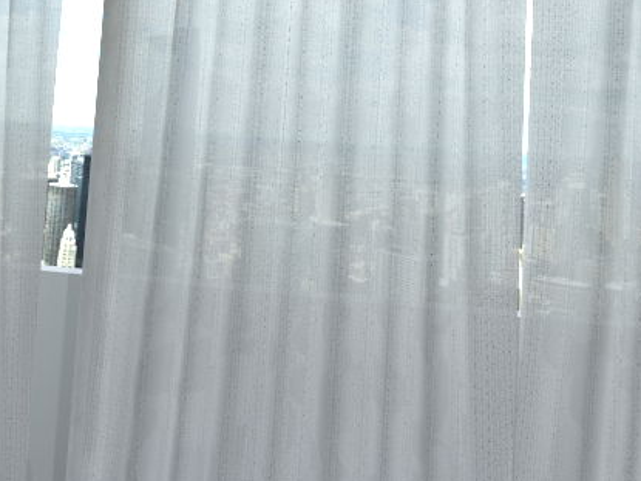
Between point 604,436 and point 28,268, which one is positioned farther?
point 28,268

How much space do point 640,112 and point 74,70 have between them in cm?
156

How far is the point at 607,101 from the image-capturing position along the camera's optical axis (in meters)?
3.45

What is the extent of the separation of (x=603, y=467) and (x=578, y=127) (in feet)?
2.70

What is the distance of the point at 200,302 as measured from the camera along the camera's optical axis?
369 cm

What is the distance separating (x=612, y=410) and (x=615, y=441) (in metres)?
0.07

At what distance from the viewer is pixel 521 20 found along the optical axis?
354 cm

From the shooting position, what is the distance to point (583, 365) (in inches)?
138

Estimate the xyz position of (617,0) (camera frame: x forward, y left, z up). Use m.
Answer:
(3.45, -0.73, 0.59)

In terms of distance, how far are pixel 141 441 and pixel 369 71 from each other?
114cm

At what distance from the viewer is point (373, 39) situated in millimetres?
3631

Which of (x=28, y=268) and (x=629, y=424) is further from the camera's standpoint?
(x=28, y=268)

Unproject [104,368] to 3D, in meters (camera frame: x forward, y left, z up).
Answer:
(3.74, 0.58, -0.34)

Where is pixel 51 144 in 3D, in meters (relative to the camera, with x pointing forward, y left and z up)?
(3.93, 0.78, 0.27)

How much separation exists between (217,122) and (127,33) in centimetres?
36

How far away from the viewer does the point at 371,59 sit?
143 inches

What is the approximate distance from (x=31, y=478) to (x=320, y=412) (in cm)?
90

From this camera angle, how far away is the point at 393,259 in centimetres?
359

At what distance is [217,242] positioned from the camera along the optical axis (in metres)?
3.71

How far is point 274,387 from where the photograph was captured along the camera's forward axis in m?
3.65

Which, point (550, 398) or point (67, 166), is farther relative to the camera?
point (67, 166)
